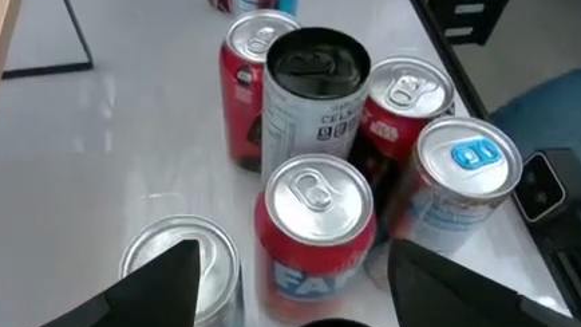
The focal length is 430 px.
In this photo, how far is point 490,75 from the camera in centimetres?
158.3

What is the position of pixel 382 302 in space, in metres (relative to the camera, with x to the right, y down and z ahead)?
(0.066, 0.101, 0.318)

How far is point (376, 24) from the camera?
50.7 cm

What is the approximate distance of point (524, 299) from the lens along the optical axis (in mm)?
76

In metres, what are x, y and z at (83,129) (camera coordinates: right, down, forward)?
(-0.194, -0.032, 0.391)

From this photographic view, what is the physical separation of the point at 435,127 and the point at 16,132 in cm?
36.1

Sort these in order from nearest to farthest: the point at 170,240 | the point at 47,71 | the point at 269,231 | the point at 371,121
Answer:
the point at 170,240, the point at 269,231, the point at 371,121, the point at 47,71

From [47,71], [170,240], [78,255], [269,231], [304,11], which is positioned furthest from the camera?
[304,11]

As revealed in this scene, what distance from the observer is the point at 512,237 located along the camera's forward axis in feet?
1.177

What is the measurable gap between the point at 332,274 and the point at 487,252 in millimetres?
188

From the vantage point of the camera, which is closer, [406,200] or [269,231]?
[269,231]

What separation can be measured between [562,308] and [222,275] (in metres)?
0.275

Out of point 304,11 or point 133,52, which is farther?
point 304,11

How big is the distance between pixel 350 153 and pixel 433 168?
0.068 m

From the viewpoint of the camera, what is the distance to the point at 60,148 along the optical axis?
376mm

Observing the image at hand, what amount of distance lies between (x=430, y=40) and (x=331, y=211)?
34.8cm

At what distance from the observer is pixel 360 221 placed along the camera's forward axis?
213mm

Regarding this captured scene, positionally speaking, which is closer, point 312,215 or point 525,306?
point 525,306

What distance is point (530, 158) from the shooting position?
0.352 metres

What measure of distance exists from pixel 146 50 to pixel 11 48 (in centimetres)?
14.6

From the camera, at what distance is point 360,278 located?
0.328m

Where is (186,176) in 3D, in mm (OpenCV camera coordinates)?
(-90, 11, 370)

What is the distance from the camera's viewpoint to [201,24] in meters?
0.488
